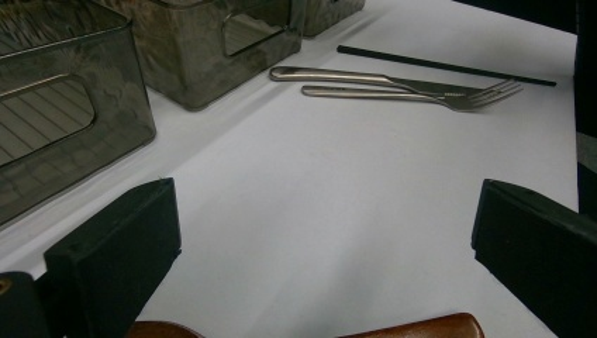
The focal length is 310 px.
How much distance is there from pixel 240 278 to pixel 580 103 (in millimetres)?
382

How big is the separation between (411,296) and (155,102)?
0.222 m

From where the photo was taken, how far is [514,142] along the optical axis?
0.255 m

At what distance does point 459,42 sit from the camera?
0.387 m

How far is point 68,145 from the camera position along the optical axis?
0.529 ft

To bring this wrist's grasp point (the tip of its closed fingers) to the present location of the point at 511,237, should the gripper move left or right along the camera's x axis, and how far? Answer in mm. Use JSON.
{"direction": "right", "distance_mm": 42}

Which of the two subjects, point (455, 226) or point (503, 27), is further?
point (503, 27)

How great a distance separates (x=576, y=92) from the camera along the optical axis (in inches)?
13.02

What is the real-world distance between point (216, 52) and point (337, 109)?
0.347ft

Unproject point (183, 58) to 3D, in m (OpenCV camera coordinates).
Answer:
(-0.076, -0.074, 0.202)

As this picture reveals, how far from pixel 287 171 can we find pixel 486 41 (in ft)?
1.193

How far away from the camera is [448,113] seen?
0.900ft

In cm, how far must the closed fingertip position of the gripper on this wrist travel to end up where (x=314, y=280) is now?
6.5

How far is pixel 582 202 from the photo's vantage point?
21.7cm

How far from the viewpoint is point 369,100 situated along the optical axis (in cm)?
27.4

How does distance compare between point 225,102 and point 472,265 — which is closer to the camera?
point 472,265

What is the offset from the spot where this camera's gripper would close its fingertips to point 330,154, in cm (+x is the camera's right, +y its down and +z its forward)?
(1.3, -1.8, 10.8)

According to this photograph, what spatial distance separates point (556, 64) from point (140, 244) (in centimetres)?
49.1

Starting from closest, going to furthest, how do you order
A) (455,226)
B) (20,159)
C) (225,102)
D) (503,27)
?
(20,159), (455,226), (225,102), (503,27)

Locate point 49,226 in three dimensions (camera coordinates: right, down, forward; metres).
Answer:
(-0.130, 0.030, 0.159)

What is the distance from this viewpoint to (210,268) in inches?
6.06

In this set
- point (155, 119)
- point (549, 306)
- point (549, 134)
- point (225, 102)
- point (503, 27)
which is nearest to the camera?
point (549, 306)

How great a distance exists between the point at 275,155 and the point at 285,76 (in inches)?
3.77

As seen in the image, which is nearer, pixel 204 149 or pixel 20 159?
pixel 20 159

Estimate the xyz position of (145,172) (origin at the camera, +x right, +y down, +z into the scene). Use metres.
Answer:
(-0.096, 0.002, 0.190)

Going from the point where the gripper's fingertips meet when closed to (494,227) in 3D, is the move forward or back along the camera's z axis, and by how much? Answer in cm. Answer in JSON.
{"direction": "back", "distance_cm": 3.5}

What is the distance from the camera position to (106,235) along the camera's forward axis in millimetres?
60
